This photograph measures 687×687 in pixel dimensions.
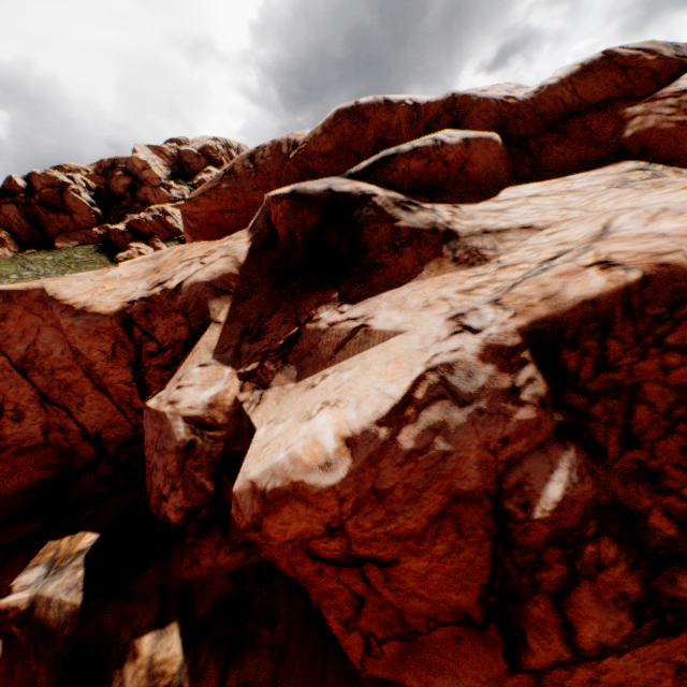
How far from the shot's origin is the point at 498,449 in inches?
242

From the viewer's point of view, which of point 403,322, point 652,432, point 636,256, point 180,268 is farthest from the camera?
point 180,268

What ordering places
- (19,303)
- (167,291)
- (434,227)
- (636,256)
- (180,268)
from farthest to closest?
(19,303)
(180,268)
(167,291)
(434,227)
(636,256)

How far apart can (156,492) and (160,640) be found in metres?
3.78

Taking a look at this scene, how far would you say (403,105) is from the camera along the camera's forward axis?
17.6m

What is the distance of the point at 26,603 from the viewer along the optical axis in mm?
9227

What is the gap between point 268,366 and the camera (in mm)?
11344

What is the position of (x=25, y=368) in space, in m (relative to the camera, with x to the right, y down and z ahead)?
(-15.61, 1.24, 16.84)

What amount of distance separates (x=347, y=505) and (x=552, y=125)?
66.3 feet

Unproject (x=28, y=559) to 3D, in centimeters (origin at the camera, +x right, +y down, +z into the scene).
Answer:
(-1195, 821, 1303)

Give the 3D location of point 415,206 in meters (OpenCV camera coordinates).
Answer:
(2.77, -5.22, 13.11)

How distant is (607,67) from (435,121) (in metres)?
8.41

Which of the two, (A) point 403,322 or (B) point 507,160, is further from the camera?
(B) point 507,160

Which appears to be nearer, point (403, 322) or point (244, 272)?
point (403, 322)

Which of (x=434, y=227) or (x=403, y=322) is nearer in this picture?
(x=403, y=322)

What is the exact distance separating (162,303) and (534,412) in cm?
1432

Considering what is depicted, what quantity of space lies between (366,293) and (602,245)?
21.6 ft

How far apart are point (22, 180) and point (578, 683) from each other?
80064mm

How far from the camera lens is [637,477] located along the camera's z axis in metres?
5.61

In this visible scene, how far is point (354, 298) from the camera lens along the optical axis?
39.1ft

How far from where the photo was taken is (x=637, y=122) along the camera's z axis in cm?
1454

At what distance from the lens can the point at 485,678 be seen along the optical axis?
6.17 meters

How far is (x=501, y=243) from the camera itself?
10.8 metres
